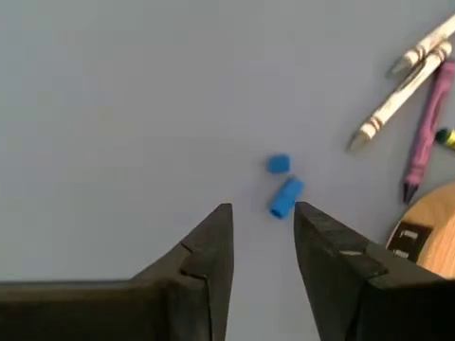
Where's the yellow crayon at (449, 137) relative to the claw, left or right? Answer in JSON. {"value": "right"}
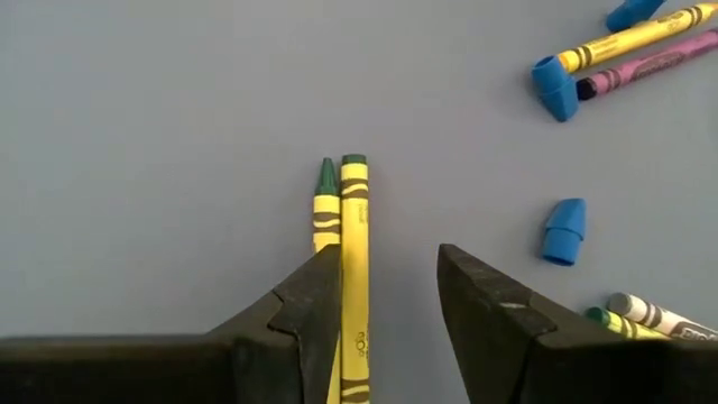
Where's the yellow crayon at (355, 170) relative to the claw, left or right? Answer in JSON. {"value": "left"}
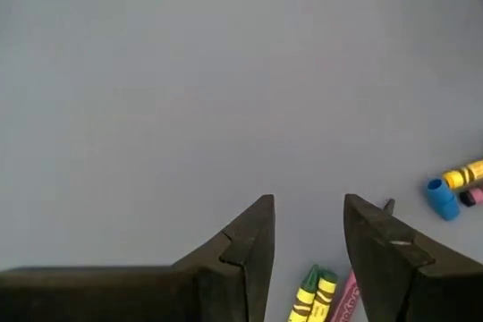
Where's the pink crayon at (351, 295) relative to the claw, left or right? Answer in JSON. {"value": "right"}
